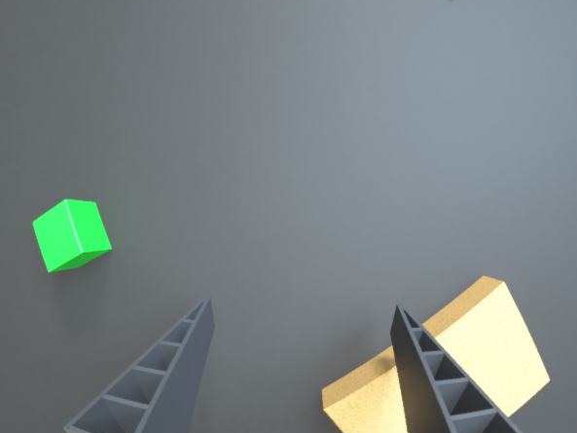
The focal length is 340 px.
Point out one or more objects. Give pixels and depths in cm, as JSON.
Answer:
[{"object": "box", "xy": [472, 341], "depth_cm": 13.7}, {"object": "block", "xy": [71, 234], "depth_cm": 14.4}]

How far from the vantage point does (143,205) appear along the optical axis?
0.171 m

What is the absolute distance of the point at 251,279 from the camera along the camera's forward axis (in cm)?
16.7

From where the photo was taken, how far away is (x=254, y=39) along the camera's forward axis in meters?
0.169

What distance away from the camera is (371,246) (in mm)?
164

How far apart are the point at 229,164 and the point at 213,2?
0.103 m

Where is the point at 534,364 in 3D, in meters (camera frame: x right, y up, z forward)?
(0.130, -0.081, 0.134)

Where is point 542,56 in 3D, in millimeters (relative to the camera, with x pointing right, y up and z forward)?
(166, 103, 159)

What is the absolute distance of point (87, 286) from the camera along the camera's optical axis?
172 mm

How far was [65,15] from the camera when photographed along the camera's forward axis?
0.586 feet

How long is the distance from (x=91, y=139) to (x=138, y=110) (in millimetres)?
35

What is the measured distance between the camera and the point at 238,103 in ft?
0.554

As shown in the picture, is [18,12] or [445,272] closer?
[445,272]

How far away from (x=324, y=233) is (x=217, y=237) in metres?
0.054

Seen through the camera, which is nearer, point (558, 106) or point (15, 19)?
point (558, 106)

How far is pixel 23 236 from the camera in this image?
17.6 cm

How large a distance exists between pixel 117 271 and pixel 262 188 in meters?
0.095
